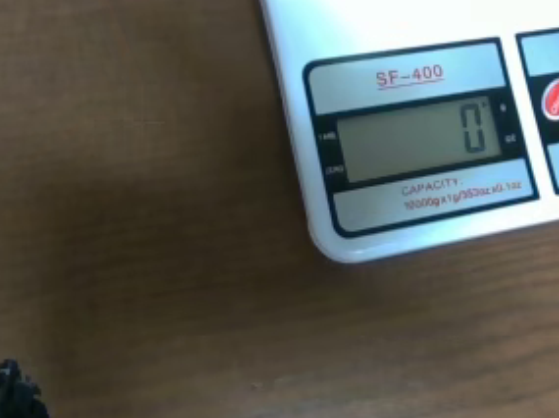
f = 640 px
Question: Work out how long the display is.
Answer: 5.1 centimetres

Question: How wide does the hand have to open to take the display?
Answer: 1.9 centimetres

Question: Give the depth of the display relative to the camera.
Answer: 20.1 centimetres

